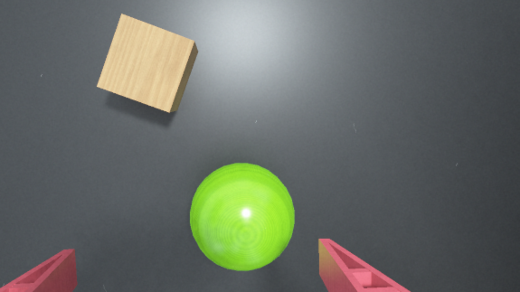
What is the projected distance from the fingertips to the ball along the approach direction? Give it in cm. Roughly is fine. 5 centimeters in the pointing direction.
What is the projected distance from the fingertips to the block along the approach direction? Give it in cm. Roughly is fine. 7 centimeters in the pointing direction.
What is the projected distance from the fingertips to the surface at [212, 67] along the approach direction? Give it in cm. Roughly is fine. 12 centimeters in the pointing direction.
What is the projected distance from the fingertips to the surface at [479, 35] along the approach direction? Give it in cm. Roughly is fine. 12 centimeters in the pointing direction.
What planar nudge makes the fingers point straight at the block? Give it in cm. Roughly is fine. The offset is 3 centimeters left and 8 centimeters up.
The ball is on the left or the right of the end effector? Right!
